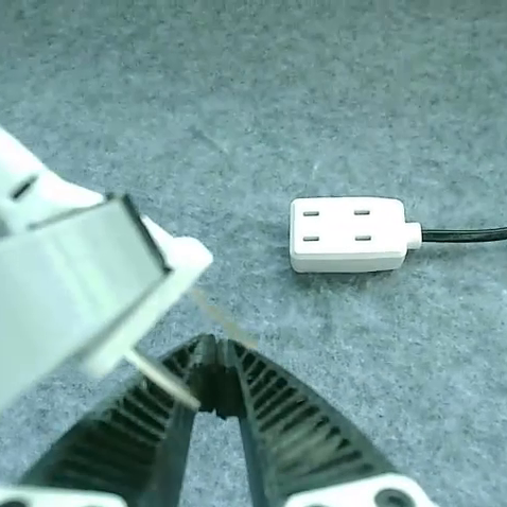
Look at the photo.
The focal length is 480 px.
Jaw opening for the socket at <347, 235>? 33 mm
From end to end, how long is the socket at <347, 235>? 57 mm
